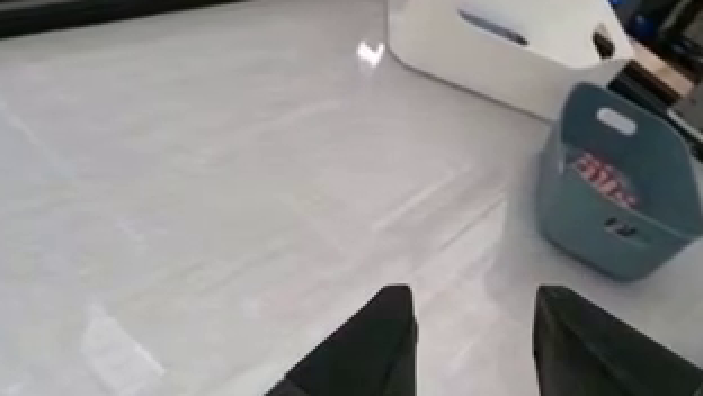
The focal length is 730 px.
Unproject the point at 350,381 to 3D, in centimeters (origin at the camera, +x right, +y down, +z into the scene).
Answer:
(0.0, 1.9, 7.5)

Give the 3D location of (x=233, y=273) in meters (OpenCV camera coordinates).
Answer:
(-0.059, 0.038, 0.378)

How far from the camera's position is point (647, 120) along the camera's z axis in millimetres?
598

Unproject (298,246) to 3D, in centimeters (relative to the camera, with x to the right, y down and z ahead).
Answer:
(-2.8, 2.7, 41.0)

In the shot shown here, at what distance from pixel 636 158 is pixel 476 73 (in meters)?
0.154

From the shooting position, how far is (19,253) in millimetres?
338

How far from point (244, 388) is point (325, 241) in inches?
4.45

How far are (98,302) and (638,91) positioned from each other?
0.630 meters

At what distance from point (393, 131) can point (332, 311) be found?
0.618 ft

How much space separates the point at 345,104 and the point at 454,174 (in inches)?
3.69

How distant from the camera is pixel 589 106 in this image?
1.983ft

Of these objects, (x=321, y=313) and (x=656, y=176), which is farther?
(x=656, y=176)

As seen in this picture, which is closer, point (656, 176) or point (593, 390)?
point (593, 390)

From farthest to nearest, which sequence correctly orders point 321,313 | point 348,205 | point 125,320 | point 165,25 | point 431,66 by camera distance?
1. point 431,66
2. point 165,25
3. point 348,205
4. point 321,313
5. point 125,320

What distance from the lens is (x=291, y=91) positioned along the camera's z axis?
519 mm

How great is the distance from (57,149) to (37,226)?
5.6 centimetres

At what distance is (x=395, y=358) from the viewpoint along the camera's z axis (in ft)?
0.268

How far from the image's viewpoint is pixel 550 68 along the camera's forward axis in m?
0.607

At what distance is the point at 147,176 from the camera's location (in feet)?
1.327

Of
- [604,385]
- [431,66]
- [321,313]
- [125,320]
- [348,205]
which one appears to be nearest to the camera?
[604,385]

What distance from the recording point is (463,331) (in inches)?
16.15

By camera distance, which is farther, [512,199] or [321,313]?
[512,199]

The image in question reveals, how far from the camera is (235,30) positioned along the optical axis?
0.551m
